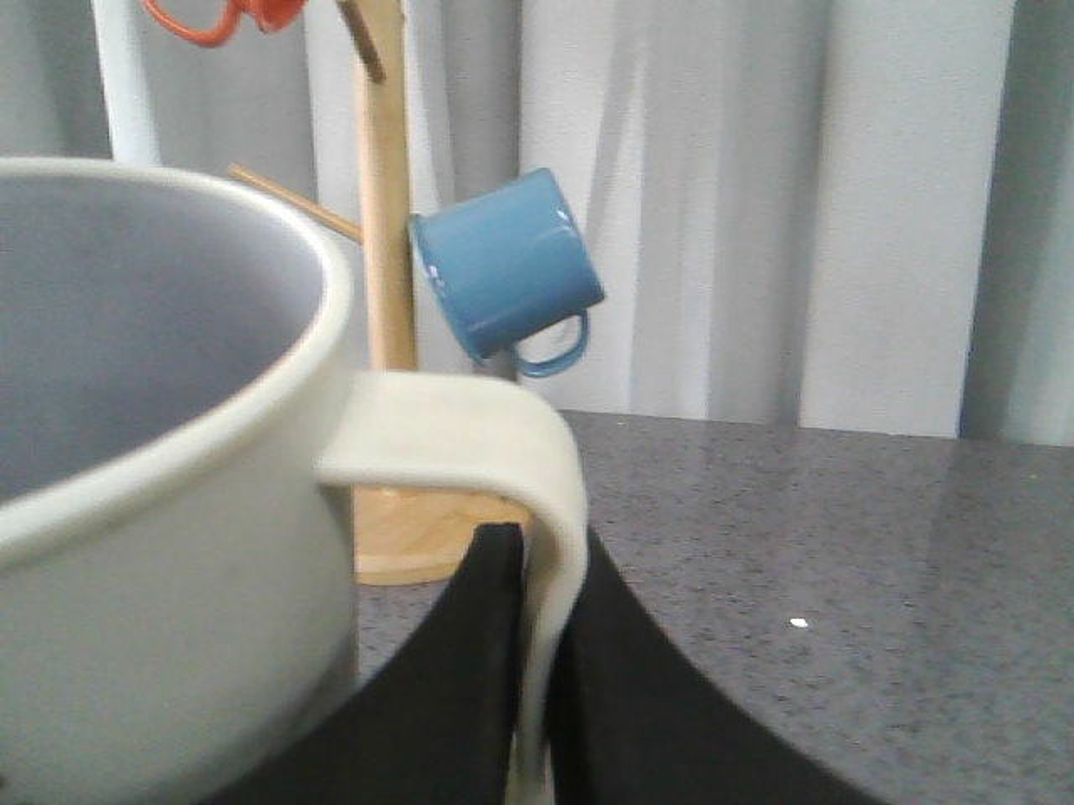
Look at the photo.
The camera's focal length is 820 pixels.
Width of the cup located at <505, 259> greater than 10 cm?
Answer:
No.
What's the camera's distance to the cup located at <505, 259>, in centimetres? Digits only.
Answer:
34.7
